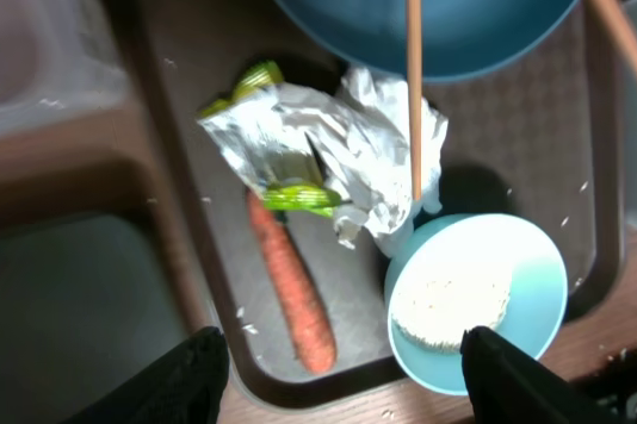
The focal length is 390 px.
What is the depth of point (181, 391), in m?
0.072
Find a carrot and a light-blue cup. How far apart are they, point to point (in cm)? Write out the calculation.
Carrot: pixel (307, 318), depth ≈ 24.0 cm
Light-blue cup: pixel (474, 238), depth ≈ 25.4 cm
Gap in the image plane ≈ 11.9 cm
Depth gap = 25.4 - 24.0 = 1.4 cm
Straight-line distance = √(gap in the image plane² + depth gap²) = √(11.9² + 1.4²) = 12.0 cm
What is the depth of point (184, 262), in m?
0.244
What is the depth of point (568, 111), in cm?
27.1
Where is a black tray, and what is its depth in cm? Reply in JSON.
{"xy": [532, 154], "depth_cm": 27.2}
